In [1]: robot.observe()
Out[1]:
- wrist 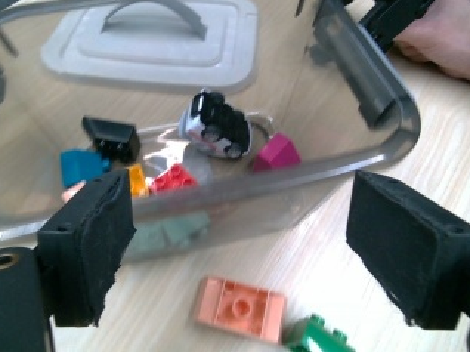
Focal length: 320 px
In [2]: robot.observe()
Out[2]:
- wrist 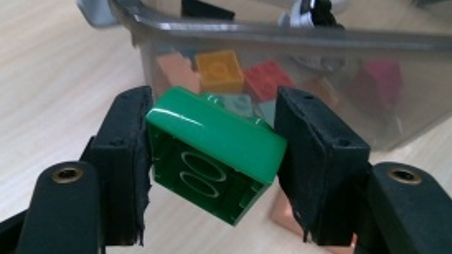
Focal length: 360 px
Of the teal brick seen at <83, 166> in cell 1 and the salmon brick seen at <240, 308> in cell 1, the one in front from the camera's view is the salmon brick.
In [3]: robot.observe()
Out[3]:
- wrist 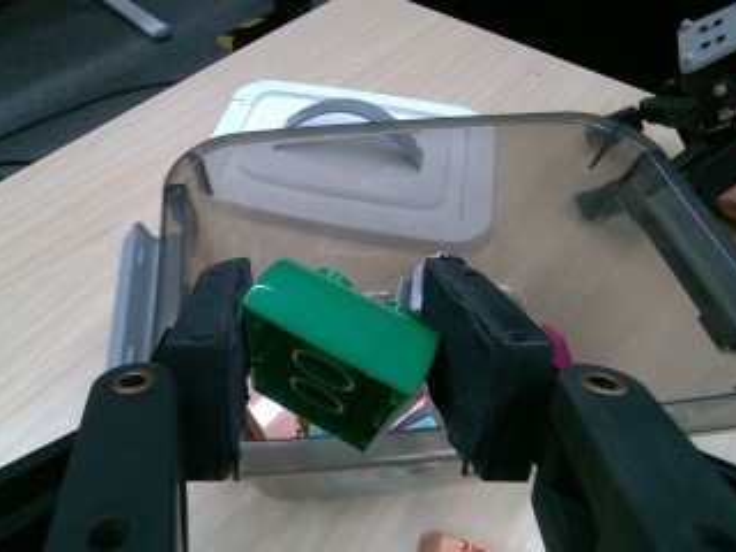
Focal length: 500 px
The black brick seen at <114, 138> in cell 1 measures 4 cm across.
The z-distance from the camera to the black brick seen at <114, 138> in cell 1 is 27 cm.
